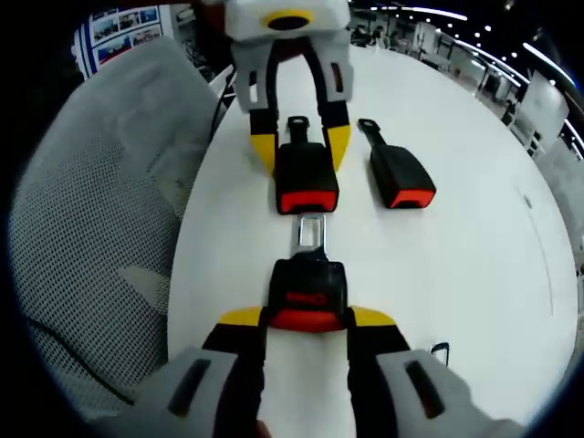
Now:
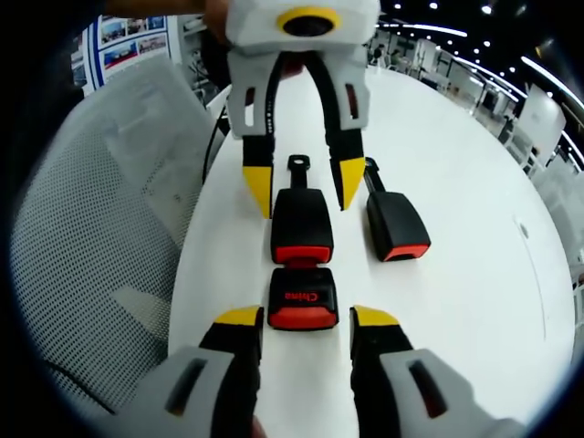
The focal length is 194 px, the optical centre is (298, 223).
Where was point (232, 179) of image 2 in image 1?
[236, 141]
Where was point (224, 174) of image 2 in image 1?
[227, 137]
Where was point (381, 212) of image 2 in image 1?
[385, 161]
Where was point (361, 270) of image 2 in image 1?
[368, 215]
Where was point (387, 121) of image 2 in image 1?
[387, 91]
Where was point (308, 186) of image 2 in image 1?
[309, 141]
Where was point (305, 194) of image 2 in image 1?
[306, 148]
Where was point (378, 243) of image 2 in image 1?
[383, 191]
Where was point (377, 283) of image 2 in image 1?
[386, 230]
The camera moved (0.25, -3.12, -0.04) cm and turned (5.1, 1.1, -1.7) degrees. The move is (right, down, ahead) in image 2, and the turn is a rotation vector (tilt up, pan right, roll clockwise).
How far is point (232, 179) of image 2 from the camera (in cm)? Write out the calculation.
Same point in image 1: (236, 141)
Lens distortion: too large to triangulate
Estimated depth ≈ 22.6 cm
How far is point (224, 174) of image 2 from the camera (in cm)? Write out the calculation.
Same point in image 1: (227, 137)
Lens distortion: too large to triangulate
Estimated depth ≈ 23.1 cm
